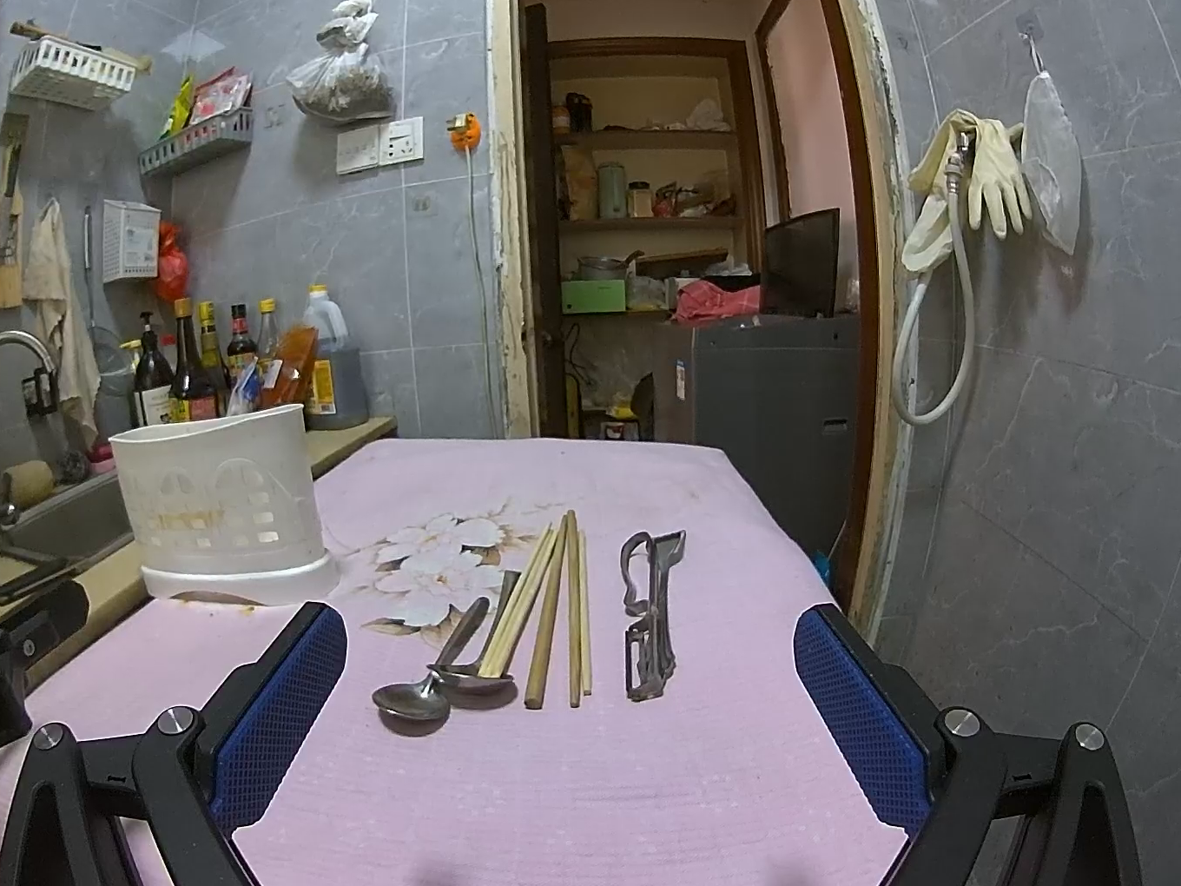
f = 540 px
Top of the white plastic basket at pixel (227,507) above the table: 122 millimeters
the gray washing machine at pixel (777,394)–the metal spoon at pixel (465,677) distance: 1195 millimeters
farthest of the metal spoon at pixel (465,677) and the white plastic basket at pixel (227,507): the white plastic basket
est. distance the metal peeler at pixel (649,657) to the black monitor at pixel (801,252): 1442 millimeters
